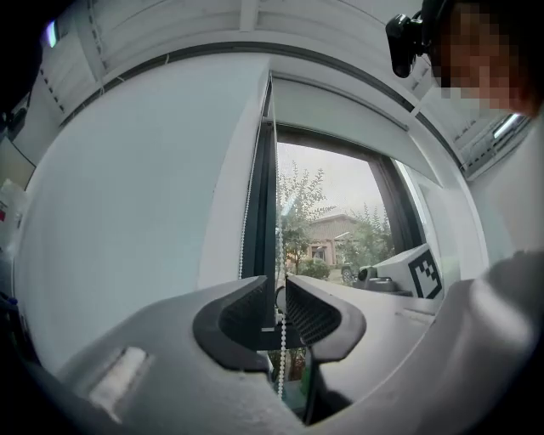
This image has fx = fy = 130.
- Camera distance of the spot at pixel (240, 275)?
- That's 0.263 m.
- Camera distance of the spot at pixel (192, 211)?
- That's 0.079 m.
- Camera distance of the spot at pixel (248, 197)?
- That's 0.335 m.
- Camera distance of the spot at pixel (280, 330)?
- That's 0.265 m.
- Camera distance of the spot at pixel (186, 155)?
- That's 0.096 m.
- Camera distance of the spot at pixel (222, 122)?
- That's 0.116 m.
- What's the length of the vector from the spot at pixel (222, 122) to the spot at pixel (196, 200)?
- They're about 0.096 m apart.
